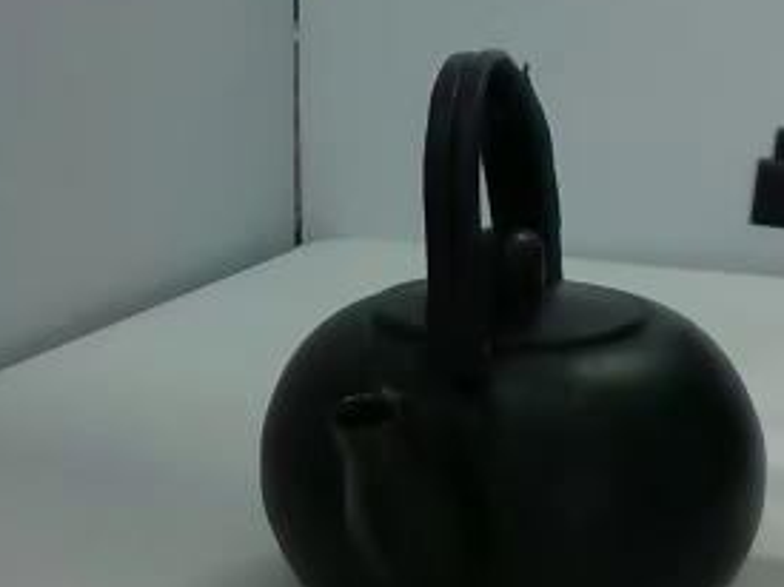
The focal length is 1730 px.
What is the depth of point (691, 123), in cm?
87.5
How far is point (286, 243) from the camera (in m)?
0.967
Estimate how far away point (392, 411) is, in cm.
37.3
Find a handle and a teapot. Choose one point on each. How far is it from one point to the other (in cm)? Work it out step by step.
Handle: pixel (488, 121), depth: about 45.1 cm
Teapot: pixel (514, 457), depth: about 41.3 cm
Gap in the image plane: about 8.4 cm
Depth gap = 45.1 - 41.3 = 3.8 cm
Total distance = sqrt(gap in the image plane^2 + depth gap^2) = sqrt(8.4^2 + 3.8^2) = 9.2 cm
